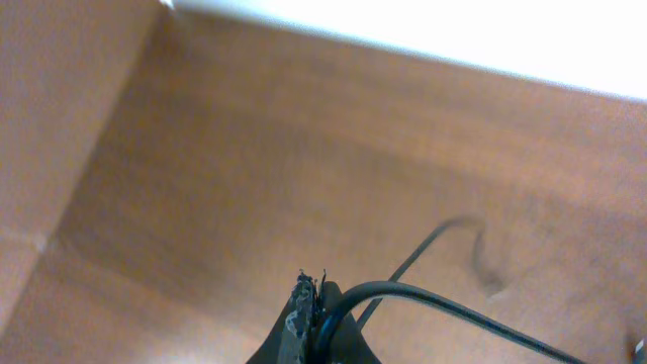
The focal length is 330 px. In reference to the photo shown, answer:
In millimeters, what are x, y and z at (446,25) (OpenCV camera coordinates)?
(150, -193, 401)

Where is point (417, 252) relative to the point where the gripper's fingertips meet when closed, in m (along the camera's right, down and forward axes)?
(0.112, 0.050, 0.299)

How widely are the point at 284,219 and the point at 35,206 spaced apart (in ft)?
1.122

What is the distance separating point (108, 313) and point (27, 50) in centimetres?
34.2

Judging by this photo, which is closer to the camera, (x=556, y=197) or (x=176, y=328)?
(x=556, y=197)

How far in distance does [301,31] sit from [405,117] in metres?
0.210

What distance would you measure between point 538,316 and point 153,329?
465 mm

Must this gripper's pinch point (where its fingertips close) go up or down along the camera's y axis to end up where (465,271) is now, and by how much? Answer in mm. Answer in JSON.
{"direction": "down", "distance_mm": 70}

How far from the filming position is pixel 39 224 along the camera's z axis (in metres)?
0.454

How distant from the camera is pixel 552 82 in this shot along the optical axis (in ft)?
1.367

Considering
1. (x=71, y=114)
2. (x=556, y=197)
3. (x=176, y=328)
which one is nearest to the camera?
(x=556, y=197)

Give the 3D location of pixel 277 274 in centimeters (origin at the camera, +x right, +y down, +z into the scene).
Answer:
(-5.9, 11.6, 41.5)

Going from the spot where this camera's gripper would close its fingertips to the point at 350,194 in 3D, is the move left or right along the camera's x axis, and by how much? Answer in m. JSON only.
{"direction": "right", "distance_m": 0.034}

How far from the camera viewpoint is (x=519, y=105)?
1.366 feet

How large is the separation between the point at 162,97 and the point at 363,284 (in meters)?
0.410

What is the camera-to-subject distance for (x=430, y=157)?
419mm

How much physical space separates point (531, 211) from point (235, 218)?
36.9cm

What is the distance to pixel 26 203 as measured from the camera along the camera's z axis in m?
0.430

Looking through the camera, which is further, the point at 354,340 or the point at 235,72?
the point at 235,72

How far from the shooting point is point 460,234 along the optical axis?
392 mm

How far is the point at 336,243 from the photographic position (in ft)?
1.353

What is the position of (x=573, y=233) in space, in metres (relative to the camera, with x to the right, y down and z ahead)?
(0.285, 0.058, 0.372)

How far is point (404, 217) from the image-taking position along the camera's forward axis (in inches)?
16.01

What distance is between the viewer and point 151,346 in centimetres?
41.9

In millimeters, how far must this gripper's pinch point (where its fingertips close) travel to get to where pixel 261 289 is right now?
343

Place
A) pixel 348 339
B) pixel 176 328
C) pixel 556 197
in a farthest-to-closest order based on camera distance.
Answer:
1. pixel 176 328
2. pixel 556 197
3. pixel 348 339
